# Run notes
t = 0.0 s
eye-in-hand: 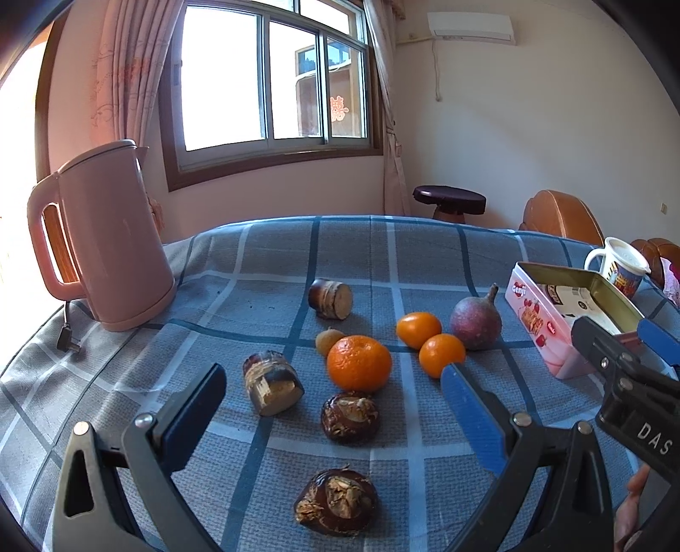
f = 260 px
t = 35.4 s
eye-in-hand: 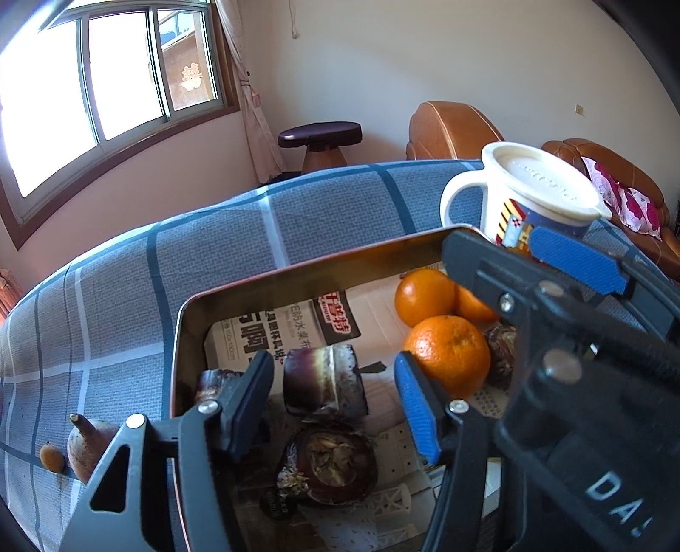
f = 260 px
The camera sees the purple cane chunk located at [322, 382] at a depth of 0.1 m.
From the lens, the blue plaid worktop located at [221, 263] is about 0.2 m away.
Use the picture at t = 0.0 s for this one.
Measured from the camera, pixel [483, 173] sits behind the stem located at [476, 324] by 1.7 m.
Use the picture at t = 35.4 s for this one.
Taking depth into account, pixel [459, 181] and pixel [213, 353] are 0.2 m apart.
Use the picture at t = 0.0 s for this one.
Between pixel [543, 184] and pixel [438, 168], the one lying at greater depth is pixel [438, 168].
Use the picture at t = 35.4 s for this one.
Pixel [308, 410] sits 0.1 m from the camera.
